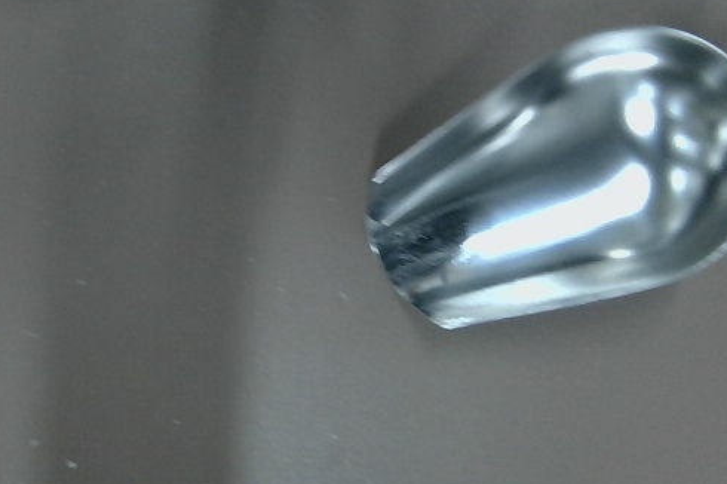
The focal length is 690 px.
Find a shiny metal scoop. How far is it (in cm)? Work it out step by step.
Location: (604, 175)
Opposite edges: (555, 55), (612, 296)
Size in the image = sqrt((612 - 555)**2 + (296 - 55)**2) = 248 px
True size ~ 9.3 cm
Distance = focal length * true size / size in the image = 690 * 9.3 / 248 = 25.9 cm
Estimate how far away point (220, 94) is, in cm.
28.9
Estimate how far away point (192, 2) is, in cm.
28.6
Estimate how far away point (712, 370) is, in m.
0.294
